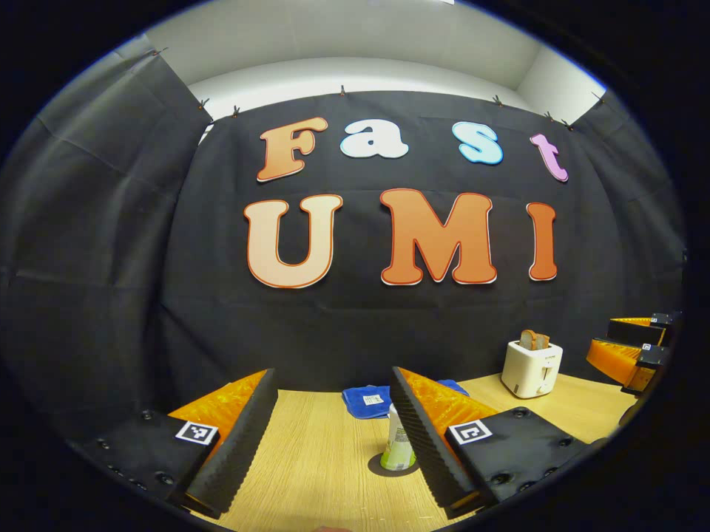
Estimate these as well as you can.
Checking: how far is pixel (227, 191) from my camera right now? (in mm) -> About 765 millimetres
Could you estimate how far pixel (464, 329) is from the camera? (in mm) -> About 637 millimetres
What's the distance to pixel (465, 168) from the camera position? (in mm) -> About 706 millimetres
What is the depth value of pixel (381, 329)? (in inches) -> About 25.0 inches
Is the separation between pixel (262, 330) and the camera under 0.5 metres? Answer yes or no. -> No
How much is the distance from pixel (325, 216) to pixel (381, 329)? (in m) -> About 0.410 metres
